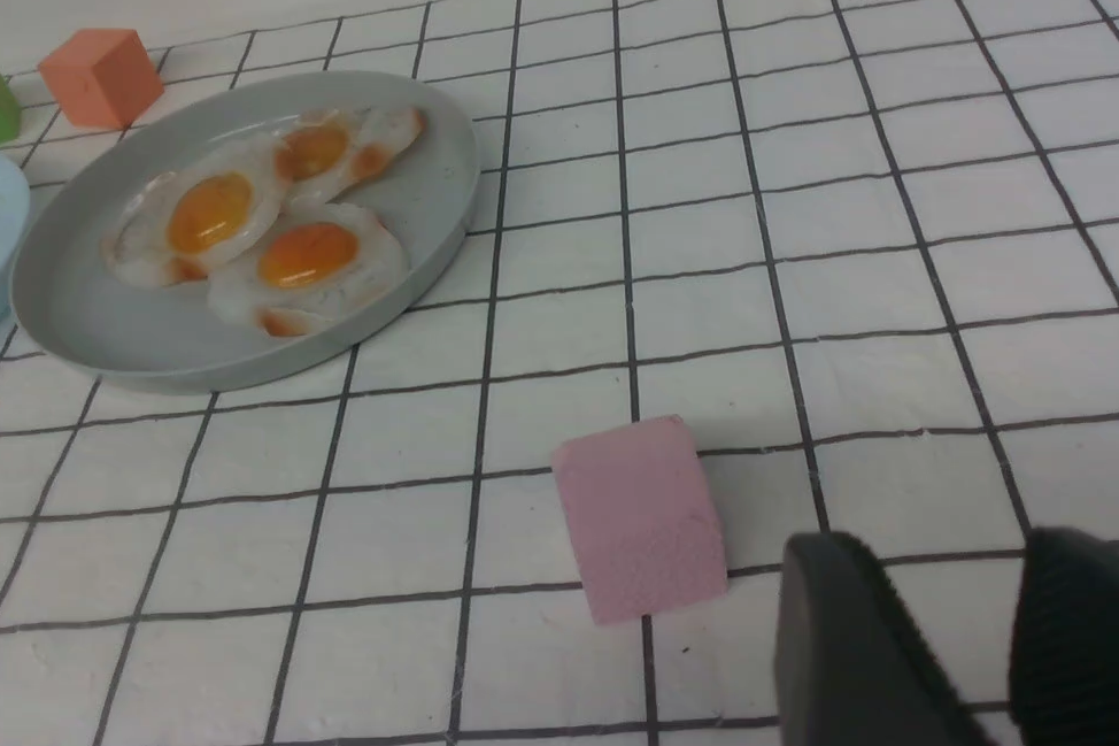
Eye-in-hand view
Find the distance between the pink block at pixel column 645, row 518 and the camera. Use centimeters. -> 24.7 centimeters or so.
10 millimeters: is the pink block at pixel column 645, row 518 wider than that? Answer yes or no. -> yes
